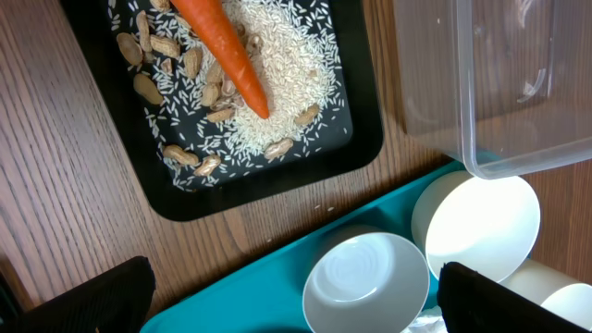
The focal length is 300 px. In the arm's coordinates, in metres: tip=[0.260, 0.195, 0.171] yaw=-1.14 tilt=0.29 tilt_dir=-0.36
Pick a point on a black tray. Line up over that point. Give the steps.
Black tray: at (181, 206)
Going straight down, the gripper lands at: (254, 155)
Offset right in the picture ≈ -0.061 m
Offset up in the picture ≈ -0.036 m
Picture right, in the arm's axes = (cos(yaw), sin(yaw)) = (cos(-1.14), sin(-1.14)) = (0.418, -0.909)
Picture up, in the arm's axes = (-sin(yaw), cos(yaw)) = (0.909, 0.418)
Move = offset right × picture right + offset up × picture up = -0.061 × (0.418, -0.909) + (-0.036) × (0.909, 0.418) = (-0.058, 0.040) m
Target = tip + move = (0.260, 0.195) + (-0.058, 0.040) = (0.202, 0.235) m
Distance to move = √((-0.058)² + 0.040²) = 0.070 m
Lined up before the move (within 0.02 m)? 0.070 ≥ 0.02, so no
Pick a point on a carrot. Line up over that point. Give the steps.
Carrot: at (206, 13)
Going straight down, the gripper lands at: (254, 155)
Offset right in the picture ≈ -0.031 m
Offset up in the picture ≈ 0.105 m
Picture right, in the arm's axes = (cos(yaw), sin(yaw)) = (cos(-1.14), sin(-1.14)) = (0.418, -0.909)
Picture up, in the arm's axes = (-sin(yaw), cos(yaw)) = (0.909, 0.418)
Move = offset right × picture right + offset up × picture up = -0.031 × (0.418, -0.909) + 0.105 × (0.909, 0.418) = (0.082, 0.072) m
Target = tip + move = (0.260, 0.195) + (0.082, 0.072) = (0.342, 0.267) m
Distance to move = √(0.082² + 0.072²) = 0.109 m
Lined up before the move (within 0.02 m)? 0.109 ≥ 0.02, so no
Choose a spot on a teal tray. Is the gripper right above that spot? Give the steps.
Teal tray: at (250, 303)
Going straight down, the gripper lands at: (254, 155)
Offset right in the picture ≈ -0.008 m
Offset up in the picture ≈ -0.152 m
Picture right, in the arm's axes = (cos(yaw), sin(yaw)) = (cos(-1.14), sin(-1.14)) = (0.418, -0.909)
Picture up, in the arm's axes = (-sin(yaw), cos(yaw)) = (0.909, 0.418)
Move = offset right × picture right + offset up × picture up = -0.008 × (0.418, -0.909) + (-0.152) × (0.909, 0.418) = (-0.142, -0.056) m
Target = tip + move = (0.260, 0.195) + (-0.142, -0.056) = (0.118, 0.139) m
Distance to move = √((-0.142)² + (-0.056)²) = 0.153 m
Lined up (within 0.02 m)? 0.153 ≥ 0.02, so no
